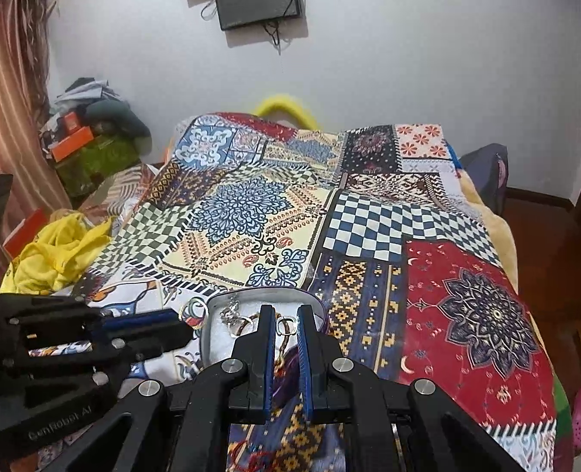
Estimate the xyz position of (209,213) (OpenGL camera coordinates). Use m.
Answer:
(-0.103, 0.029, -0.327)

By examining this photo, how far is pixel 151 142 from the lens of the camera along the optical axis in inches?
59.58

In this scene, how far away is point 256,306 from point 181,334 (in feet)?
0.271

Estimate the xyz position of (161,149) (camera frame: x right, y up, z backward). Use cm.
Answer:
(-84.5, 57.9, -154.4)

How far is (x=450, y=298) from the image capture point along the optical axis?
0.639 ft

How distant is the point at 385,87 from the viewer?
1077 mm

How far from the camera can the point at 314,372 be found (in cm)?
7.3

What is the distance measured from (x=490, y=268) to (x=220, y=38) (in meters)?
1.438

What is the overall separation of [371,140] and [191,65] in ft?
3.758

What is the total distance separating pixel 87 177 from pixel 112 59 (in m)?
0.796

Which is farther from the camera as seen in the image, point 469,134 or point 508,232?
point 469,134

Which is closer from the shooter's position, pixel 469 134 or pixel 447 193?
pixel 447 193

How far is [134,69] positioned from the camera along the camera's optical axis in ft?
3.859

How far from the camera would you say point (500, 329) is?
16.0 centimetres

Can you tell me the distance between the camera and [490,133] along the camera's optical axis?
1.044 metres

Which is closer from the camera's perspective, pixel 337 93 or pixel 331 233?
pixel 331 233

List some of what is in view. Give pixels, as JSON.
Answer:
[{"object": "small ring", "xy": [287, 324]}]

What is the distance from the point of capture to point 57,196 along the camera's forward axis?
1259 mm
